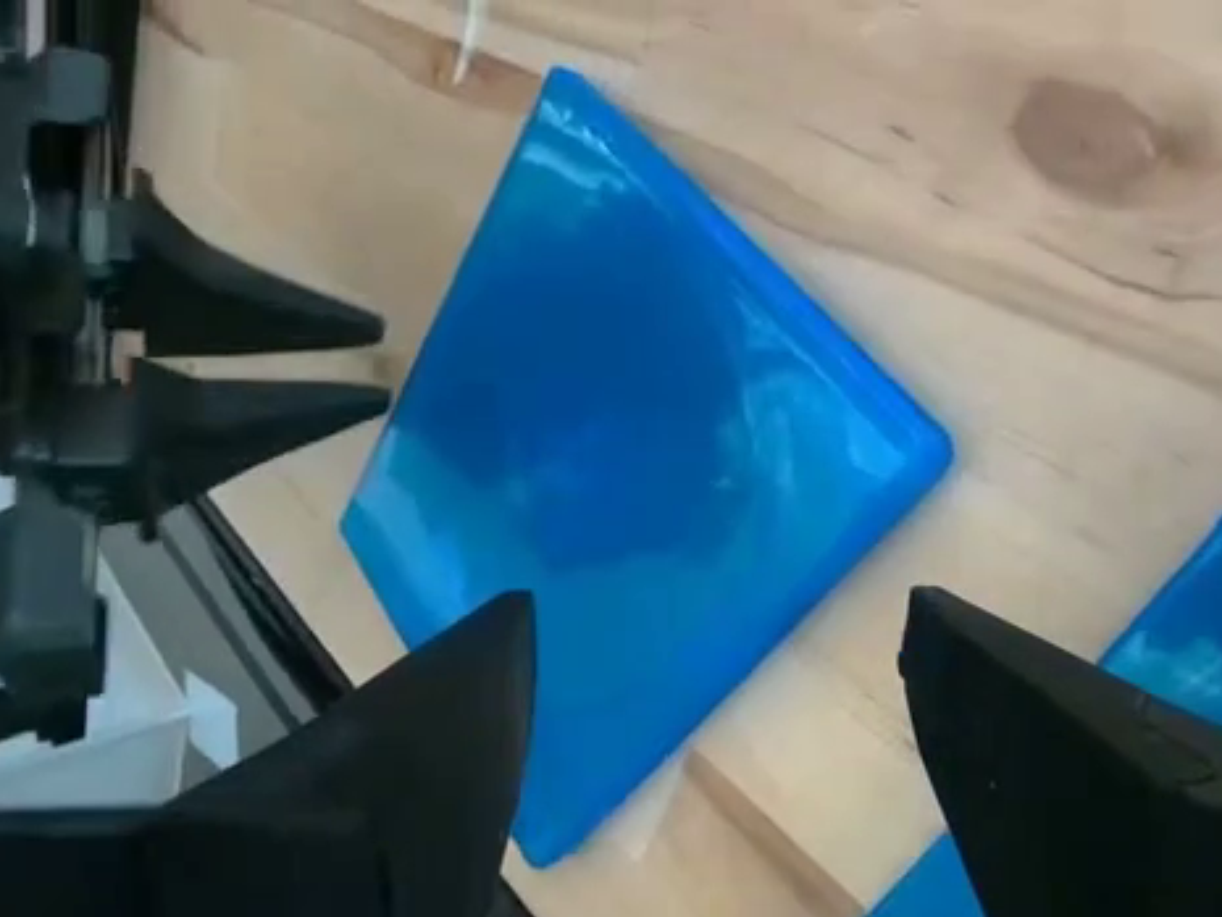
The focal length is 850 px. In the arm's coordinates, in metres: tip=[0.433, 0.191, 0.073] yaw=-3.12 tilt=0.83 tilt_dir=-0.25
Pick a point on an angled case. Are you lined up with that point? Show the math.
Angled case: at (626, 503)
Spot straight below the gripper: (982, 533)
Offset right in the image: about -0.086 m
Offset up in the image: about -0.005 m (measured in the arm's xy plane; from this camera angle, the point appears above the landing spot)
Image right, in the arm's axes = (cos(yaw), sin(yaw)) = (cos(-3.12), sin(-3.12)) = (-1.000, -0.022)
Image up, in the arm's axes = (-sin(yaw), cos(yaw)) = (0.022, -1.000)
Move = offset right * image right + offset up * image up = -0.086 * (-1.000, -0.022) + (-0.005) * (0.022, -1.000) = (0.086, 0.007) m
New position = tip + move = (0.433, 0.191) + (0.086, 0.007) = (0.519, 0.198) m
Length of the move = sqrt(0.086^2 + 0.007^2) = 0.086 m
Lined up (within 0.02 m)? 0.086 >= 0.02, so no
